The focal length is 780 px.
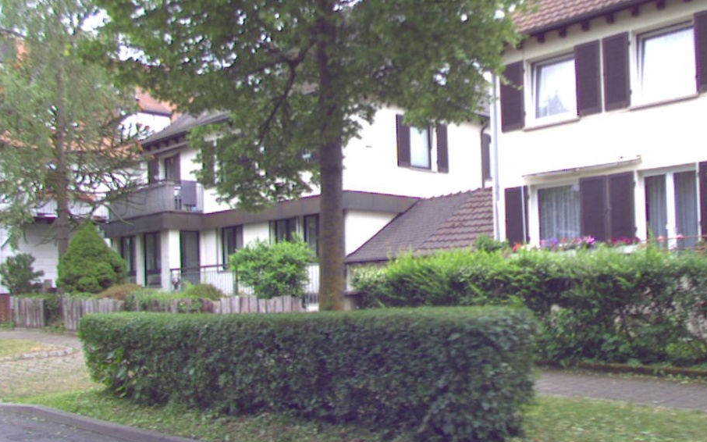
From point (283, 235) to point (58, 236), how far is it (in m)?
8.10

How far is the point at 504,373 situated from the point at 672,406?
2931mm

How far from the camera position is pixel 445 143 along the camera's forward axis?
24.8 metres

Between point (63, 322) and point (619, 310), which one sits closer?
point (619, 310)

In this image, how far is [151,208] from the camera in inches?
1057

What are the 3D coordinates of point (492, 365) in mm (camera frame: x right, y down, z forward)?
(1024, 1032, 5610)

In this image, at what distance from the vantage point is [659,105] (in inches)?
596

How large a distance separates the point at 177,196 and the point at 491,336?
76.4ft

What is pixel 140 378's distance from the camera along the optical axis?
890 cm

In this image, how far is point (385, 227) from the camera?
22662 millimetres

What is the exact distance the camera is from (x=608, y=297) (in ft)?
33.7

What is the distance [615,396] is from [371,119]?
3938 mm

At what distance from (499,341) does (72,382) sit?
880 centimetres

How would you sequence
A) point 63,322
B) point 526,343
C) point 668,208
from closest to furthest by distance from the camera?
point 526,343 < point 668,208 < point 63,322

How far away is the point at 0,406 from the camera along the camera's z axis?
999cm

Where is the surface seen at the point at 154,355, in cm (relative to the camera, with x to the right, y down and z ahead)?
(-233, 154, 926)

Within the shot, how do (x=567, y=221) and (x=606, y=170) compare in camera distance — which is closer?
(x=606, y=170)

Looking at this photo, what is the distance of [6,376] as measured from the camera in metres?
13.5

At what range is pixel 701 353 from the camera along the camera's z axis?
11.5 meters

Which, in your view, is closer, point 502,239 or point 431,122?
point 431,122

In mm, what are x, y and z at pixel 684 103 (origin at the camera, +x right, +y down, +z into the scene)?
(6430, -2210, 14811)

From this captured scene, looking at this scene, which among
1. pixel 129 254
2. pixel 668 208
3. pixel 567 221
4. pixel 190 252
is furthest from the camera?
pixel 190 252

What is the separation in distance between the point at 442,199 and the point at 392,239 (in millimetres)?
2209
